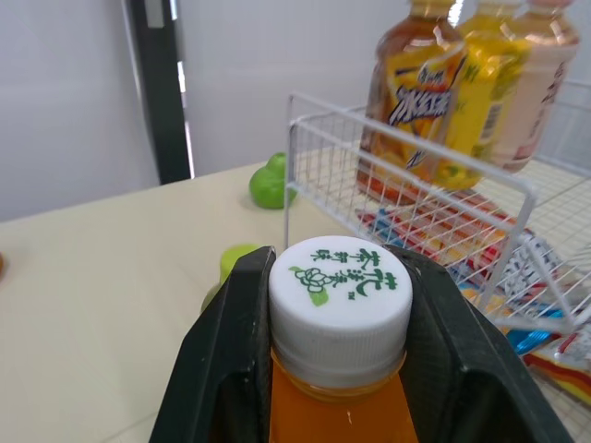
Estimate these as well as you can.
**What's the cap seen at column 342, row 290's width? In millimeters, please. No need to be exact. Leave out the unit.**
28

